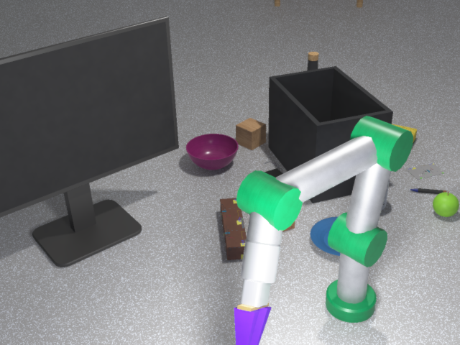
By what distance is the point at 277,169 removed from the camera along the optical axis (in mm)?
1601

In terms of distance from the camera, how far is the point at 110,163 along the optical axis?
1.41 meters

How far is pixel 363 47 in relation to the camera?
2.41 metres

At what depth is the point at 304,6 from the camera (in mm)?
2866

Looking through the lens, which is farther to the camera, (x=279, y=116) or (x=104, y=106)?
(x=279, y=116)

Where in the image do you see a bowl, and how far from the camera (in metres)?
(212, 150), 1.741 metres

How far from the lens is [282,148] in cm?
167.0

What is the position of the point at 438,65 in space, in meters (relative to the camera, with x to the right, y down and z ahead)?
(0.765, -0.391, 2.247)

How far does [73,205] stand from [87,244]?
0.09 m

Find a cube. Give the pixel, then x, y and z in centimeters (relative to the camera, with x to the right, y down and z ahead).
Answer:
(251, 134), at (6.0, -10.9, 173.5)

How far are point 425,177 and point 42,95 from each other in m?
0.99

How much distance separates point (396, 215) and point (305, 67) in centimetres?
93.1

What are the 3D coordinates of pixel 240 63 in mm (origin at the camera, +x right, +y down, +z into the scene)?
(39, -409, 2308)

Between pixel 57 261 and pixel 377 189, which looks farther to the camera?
pixel 57 261

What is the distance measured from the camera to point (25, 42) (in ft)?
8.39

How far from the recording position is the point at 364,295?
119.7 centimetres

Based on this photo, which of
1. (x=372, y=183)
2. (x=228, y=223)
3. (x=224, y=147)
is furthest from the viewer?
(x=224, y=147)

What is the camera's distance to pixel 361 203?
108.8 cm

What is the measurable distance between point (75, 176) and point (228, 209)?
36.4cm
